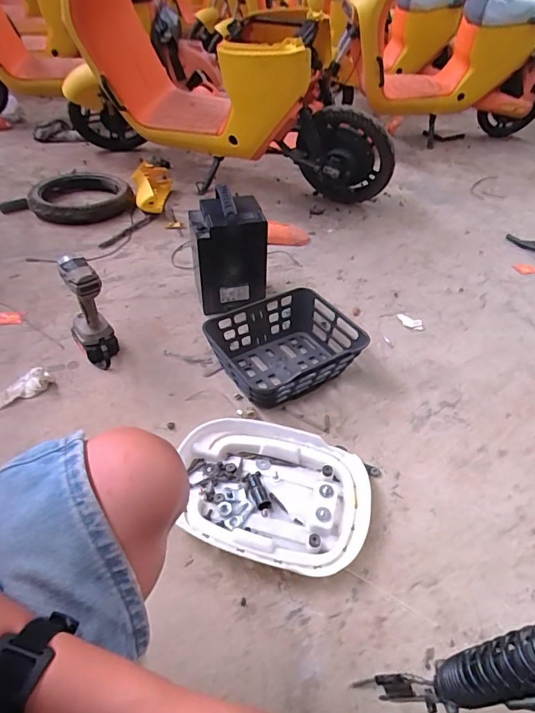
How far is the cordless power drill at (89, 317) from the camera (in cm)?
99.0
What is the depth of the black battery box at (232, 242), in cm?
117.4
